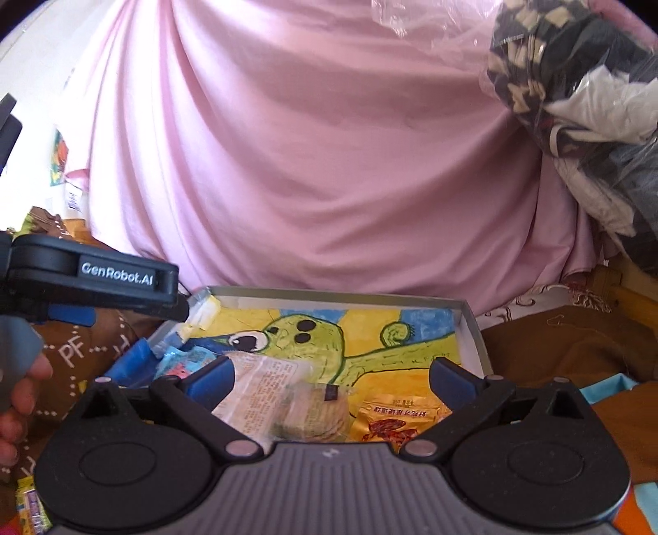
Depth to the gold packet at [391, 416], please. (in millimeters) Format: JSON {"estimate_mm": 206}
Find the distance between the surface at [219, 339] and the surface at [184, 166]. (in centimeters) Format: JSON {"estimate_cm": 27.5}
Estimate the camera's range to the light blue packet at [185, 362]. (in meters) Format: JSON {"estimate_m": 0.246}
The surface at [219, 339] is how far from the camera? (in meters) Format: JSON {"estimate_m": 0.353}
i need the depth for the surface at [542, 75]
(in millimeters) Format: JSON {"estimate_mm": 168}
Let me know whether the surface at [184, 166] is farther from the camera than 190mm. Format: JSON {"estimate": true}
